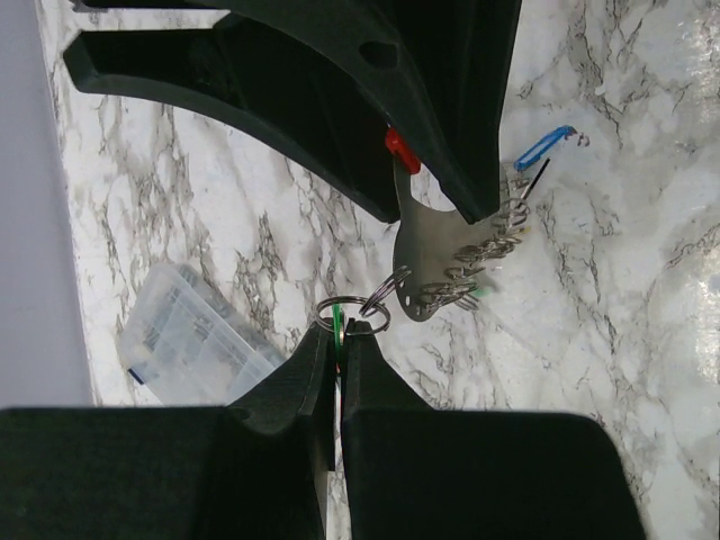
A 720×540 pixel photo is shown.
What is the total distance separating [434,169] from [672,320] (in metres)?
0.276

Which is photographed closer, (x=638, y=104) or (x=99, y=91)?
(x=99, y=91)

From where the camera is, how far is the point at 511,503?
0.097 ft

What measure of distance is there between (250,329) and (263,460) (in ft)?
1.461

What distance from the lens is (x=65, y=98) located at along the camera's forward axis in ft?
1.838

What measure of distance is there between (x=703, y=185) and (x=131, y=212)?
1.867 feet

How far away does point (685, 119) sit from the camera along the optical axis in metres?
0.294

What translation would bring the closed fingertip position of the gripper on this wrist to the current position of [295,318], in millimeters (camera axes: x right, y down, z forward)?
(-63, 26, 303)

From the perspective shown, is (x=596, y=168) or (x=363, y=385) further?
(x=596, y=168)

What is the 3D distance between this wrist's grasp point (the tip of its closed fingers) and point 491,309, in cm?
24.5

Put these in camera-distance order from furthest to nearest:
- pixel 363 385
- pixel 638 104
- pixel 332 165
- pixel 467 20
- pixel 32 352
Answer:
pixel 32 352 > pixel 638 104 > pixel 332 165 > pixel 467 20 > pixel 363 385

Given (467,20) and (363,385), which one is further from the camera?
(467,20)

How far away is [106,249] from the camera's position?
0.566 meters

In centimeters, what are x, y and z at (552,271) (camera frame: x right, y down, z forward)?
(14.7, -0.3, 34.2)

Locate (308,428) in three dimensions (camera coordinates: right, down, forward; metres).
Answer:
(-0.009, 0.025, 0.071)

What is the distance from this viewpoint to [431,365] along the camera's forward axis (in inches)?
15.59

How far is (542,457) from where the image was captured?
0.032 m

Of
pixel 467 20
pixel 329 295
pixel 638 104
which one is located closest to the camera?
pixel 467 20

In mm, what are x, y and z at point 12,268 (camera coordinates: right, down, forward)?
(-440, -9, 547)

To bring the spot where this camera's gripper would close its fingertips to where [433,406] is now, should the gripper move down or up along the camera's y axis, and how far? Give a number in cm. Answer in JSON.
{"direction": "down", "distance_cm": 10.0}

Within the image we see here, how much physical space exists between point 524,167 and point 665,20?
12.5 cm

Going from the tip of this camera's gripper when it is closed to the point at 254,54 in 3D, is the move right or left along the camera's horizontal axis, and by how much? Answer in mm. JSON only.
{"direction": "left", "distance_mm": 27}

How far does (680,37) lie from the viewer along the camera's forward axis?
0.290 m

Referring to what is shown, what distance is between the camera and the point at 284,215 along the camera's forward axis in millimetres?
441

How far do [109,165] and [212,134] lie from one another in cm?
17.2

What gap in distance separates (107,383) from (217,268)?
0.274 m

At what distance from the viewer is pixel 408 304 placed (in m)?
0.174
